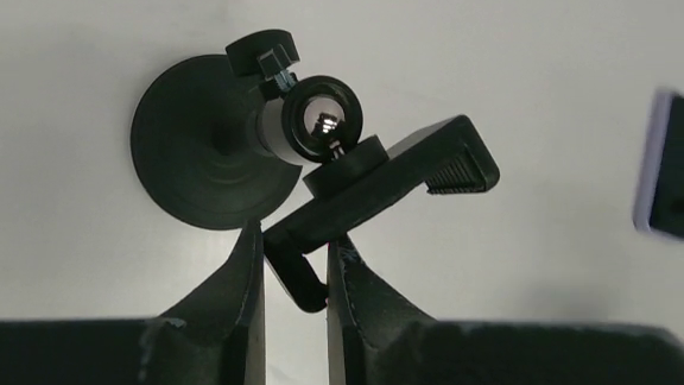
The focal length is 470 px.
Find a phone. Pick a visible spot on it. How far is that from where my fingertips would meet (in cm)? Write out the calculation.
Where the fingertips would meet: at (301, 236), depth ≈ 14.9 cm
Phone: at (658, 209), depth ≈ 46.9 cm
Forward = object depth − fingertip depth = 46.9 − 14.9 = 32.0 cm
Right of the fingertips ≈ 36.0 cm
Down from the fingertips ≈ 1.1 cm
Distance = √(forward² + right² + down²) = √(32.0² + 36.0² + 1.1²) = 48.2 cm
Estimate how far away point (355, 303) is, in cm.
8.5
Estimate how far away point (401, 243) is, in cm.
36.2
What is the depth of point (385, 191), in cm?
13.0
